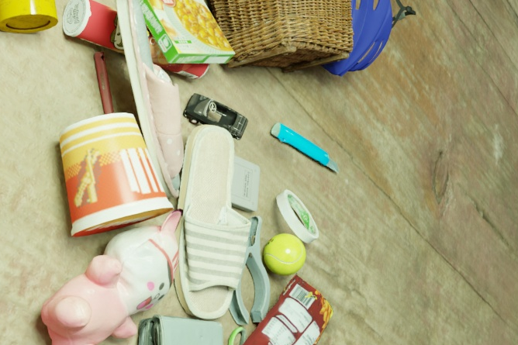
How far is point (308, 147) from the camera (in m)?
1.210
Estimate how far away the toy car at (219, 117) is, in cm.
103.1
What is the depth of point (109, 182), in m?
0.793
